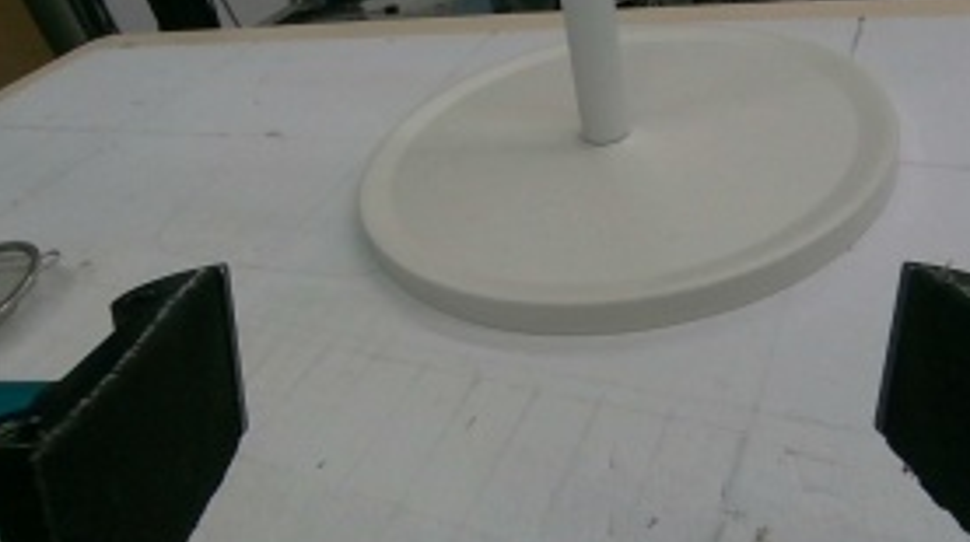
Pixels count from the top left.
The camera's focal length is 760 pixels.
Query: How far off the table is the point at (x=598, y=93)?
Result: about 33 millimetres
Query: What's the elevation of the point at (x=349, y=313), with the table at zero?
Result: about 0 millimetres
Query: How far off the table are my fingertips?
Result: about 87 millimetres
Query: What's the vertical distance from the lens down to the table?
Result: about 160 millimetres
